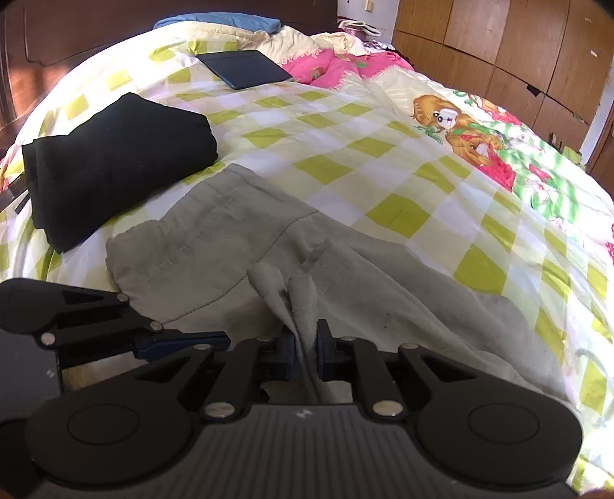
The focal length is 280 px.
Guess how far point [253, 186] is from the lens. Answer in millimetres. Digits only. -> 264
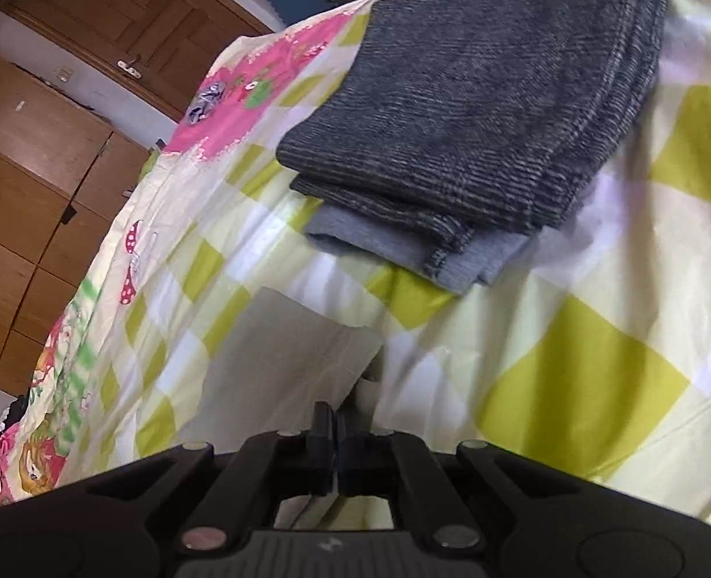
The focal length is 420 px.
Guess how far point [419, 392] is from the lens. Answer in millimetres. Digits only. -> 162
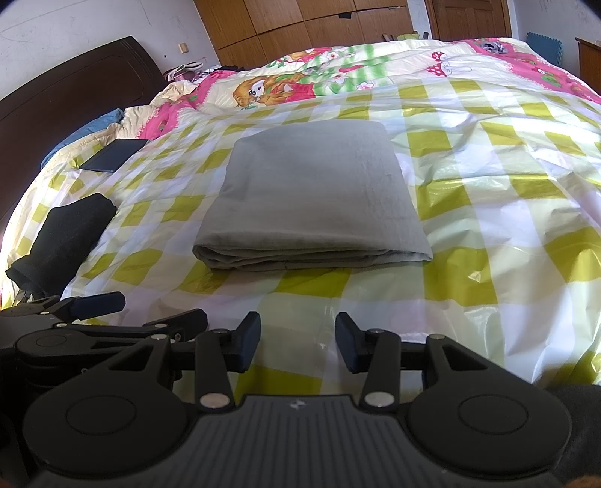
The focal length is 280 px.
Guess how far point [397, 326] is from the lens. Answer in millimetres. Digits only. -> 156
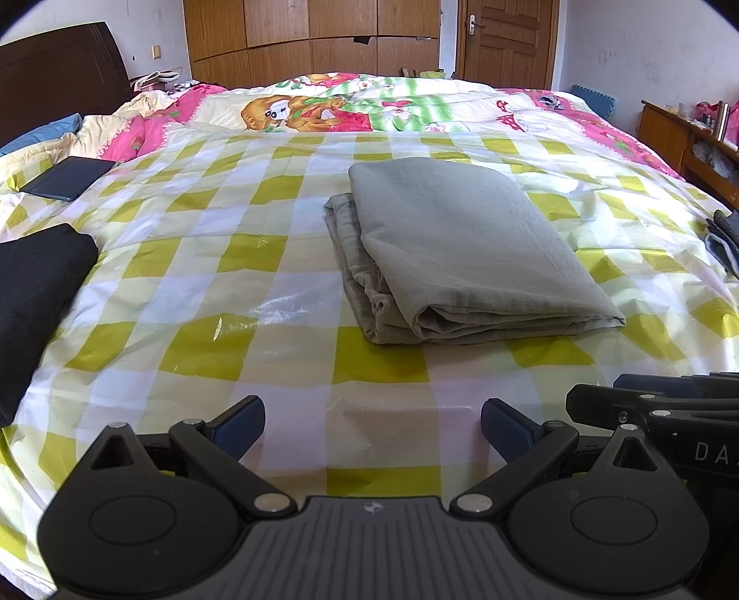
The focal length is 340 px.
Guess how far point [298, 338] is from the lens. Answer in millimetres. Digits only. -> 219
